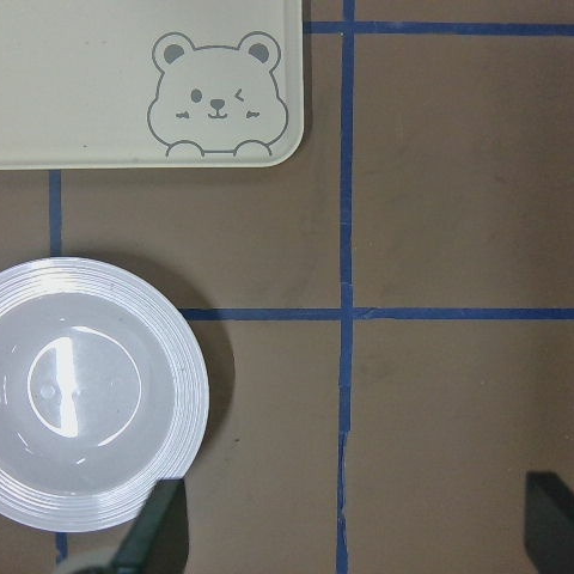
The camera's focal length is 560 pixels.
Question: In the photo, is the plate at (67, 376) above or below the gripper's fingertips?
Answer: In the photo, the plate at (67, 376) is above the gripper's fingertips.

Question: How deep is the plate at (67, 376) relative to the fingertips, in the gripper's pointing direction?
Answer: Estimated 11.9 in.

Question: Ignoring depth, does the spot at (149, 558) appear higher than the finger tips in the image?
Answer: No.

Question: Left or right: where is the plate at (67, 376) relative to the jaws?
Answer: Left!

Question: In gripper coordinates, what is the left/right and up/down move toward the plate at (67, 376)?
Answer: The gripper should go 8.6 in to the left and 2.0 in down.

